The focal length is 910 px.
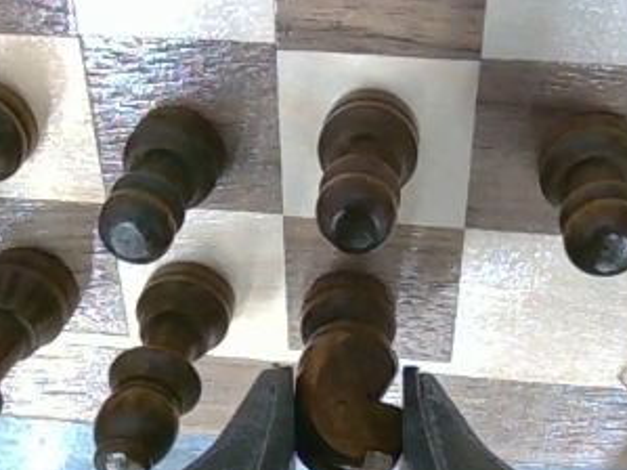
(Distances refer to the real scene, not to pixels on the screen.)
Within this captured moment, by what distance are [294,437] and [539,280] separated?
0.182 ft

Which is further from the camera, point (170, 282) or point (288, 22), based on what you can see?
point (170, 282)

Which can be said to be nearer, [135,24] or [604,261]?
[604,261]

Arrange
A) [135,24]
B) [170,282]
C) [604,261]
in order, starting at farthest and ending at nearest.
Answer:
1. [170,282]
2. [135,24]
3. [604,261]

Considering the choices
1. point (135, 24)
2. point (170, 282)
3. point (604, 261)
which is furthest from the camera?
point (170, 282)

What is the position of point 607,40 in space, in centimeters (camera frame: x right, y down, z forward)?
(4.3, -2.8, 13.0)

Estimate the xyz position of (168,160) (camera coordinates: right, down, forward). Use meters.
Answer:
(-0.021, -0.011, 0.138)

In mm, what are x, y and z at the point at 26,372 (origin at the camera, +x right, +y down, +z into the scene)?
(-57, 28, 184)

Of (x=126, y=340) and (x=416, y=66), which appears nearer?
(x=416, y=66)

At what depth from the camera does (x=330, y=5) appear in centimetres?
13.3

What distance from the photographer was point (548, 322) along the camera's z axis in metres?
0.159

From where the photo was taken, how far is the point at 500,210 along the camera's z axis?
0.484 ft

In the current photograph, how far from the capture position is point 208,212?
15.6 cm

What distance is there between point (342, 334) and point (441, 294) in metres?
0.024

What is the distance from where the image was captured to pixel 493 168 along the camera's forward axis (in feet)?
0.471

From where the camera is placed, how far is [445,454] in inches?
4.06

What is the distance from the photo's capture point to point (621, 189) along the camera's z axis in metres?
0.121

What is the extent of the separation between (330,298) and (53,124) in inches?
2.10

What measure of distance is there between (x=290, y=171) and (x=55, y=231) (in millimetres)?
45

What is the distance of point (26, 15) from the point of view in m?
0.141

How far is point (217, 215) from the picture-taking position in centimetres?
15.6

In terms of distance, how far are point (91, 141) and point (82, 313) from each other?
0.037 m
